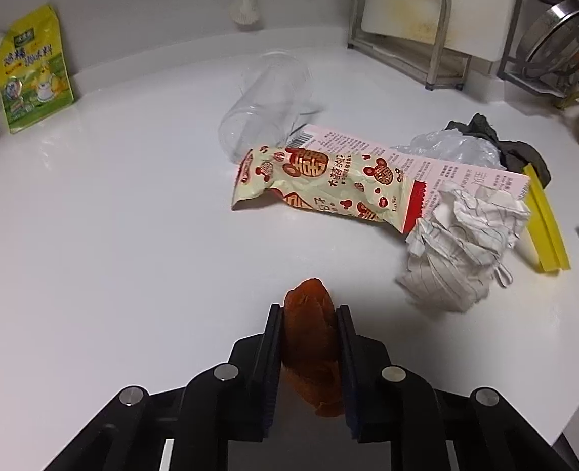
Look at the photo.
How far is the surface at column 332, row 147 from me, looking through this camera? Roughly 22.3 cm
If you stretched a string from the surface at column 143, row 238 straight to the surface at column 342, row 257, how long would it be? Roughly 12.2 cm
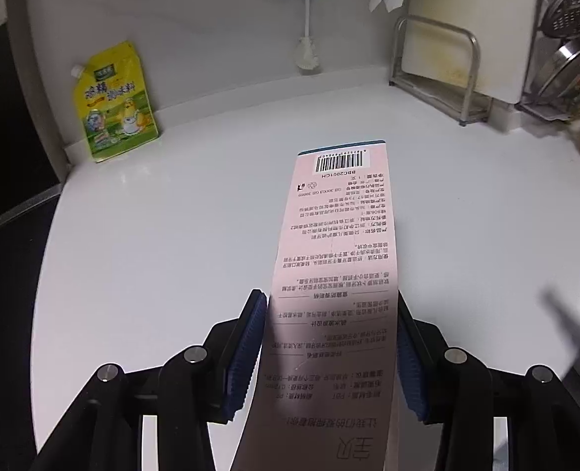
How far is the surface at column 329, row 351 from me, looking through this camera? Roughly 10.7 cm
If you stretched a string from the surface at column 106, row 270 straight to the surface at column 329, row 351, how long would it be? Roughly 26.5 cm
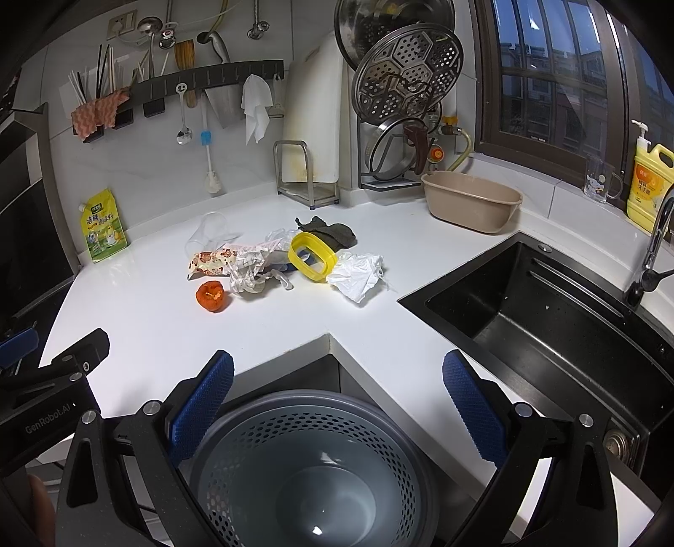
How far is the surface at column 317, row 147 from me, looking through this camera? Roughly 51.1 cm
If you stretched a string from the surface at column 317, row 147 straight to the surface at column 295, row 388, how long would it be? Roughly 48.0 cm
